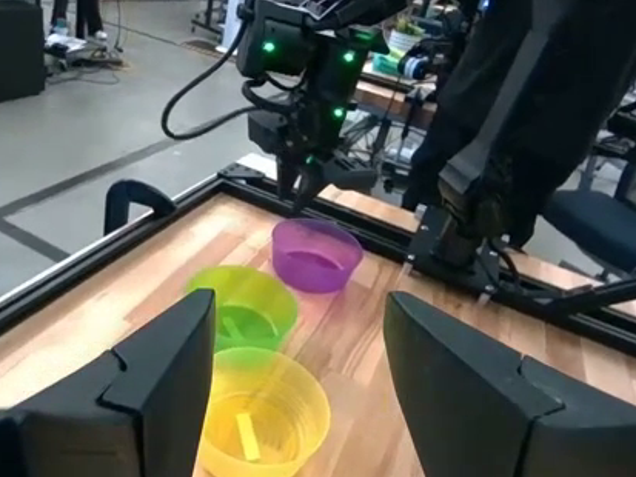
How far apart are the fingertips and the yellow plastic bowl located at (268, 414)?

361 millimetres.

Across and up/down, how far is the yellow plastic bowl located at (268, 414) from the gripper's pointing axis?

7 millimetres left, 249 millimetres down.

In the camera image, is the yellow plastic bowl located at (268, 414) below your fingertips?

Yes.

